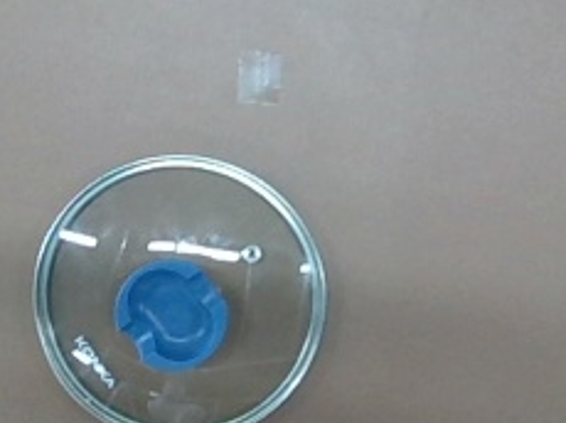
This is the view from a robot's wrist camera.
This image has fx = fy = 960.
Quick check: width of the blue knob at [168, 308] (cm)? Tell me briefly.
My estimate is 5.2cm.
